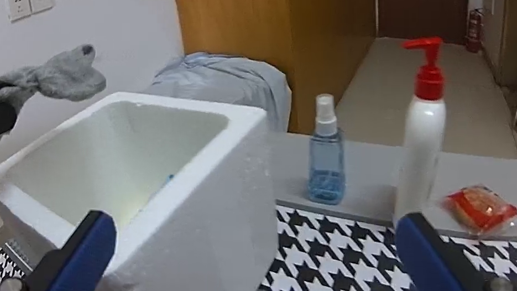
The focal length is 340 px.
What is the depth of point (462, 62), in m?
2.708
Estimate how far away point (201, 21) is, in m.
1.567
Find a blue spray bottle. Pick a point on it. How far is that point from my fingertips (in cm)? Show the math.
Where the fingertips would meet: at (257, 210), depth ≈ 12.9 cm
Blue spray bottle: at (327, 155), depth ≈ 35.9 cm
Ahead = object depth - fingertip depth = 35.9 - 12.9 = 23.0 cm
Right of the fingertips ≈ 7.7 cm
Down from the fingertips ≈ 0.6 cm
Total distance = √(ahead² + right² + down²) = √(23.0² + 7.7² + 0.6²) = 24.3 cm
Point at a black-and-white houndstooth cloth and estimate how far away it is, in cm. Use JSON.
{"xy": [343, 271], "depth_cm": 29.3}
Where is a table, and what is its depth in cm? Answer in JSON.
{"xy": [365, 161], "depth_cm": 44.4}
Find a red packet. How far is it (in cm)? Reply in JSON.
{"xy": [481, 208], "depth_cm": 29.7}
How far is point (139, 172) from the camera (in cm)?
34.3
